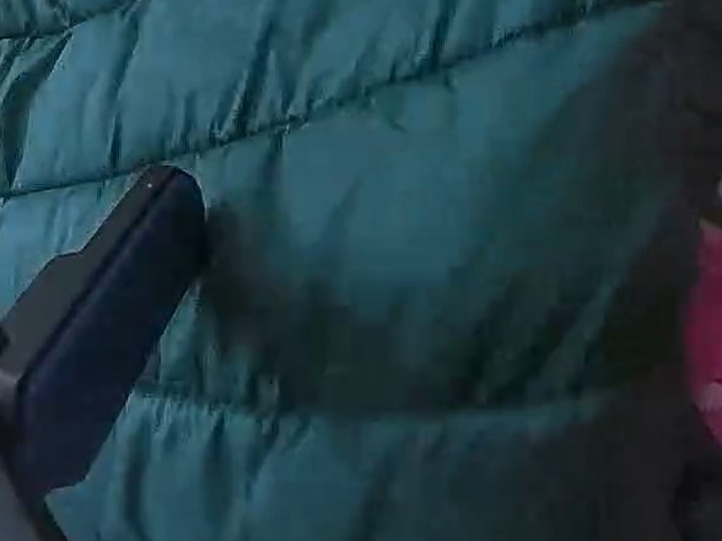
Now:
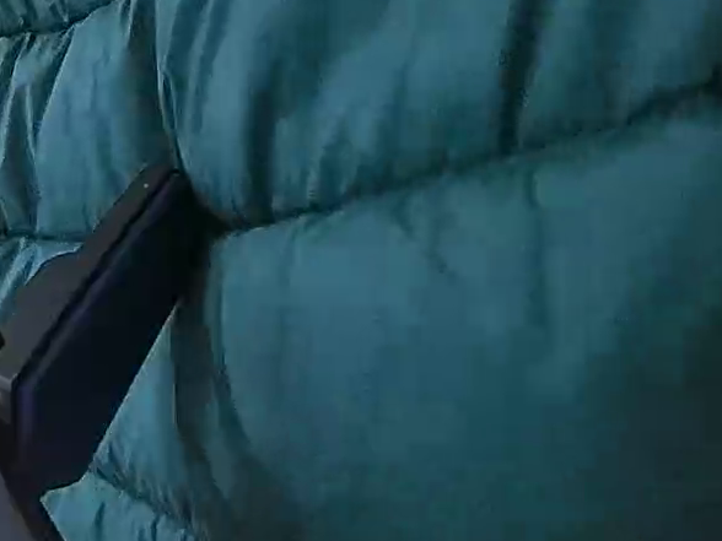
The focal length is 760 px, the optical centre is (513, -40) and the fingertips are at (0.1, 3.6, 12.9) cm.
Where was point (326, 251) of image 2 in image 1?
[307, 141]
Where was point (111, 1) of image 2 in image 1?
[111, 9]
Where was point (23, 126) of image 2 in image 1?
[16, 108]
